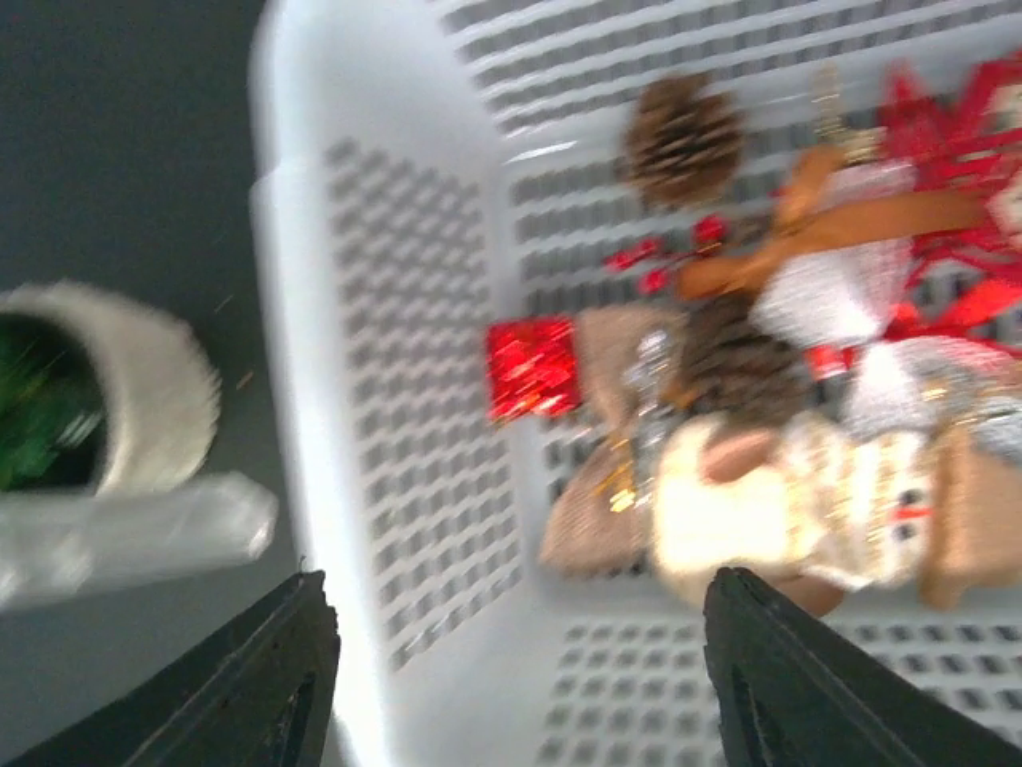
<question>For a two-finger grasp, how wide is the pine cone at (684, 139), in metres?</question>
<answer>0.041 metres</answer>
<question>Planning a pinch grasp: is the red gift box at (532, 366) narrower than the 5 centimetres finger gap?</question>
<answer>yes</answer>
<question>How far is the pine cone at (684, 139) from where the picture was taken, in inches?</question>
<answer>8.4 inches</answer>
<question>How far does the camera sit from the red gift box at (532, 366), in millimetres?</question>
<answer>227 millimetres</answer>
